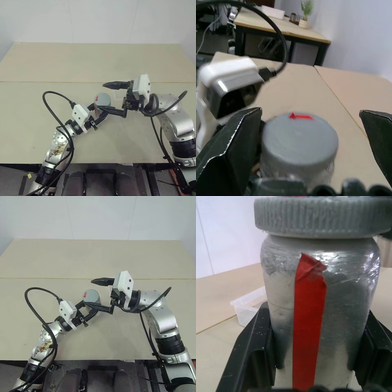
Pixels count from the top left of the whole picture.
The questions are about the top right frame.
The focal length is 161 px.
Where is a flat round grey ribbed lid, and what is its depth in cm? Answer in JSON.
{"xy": [299, 137], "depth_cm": 8.8}
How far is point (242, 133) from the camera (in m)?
0.07
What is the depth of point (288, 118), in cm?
9.8
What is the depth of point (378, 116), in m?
0.08
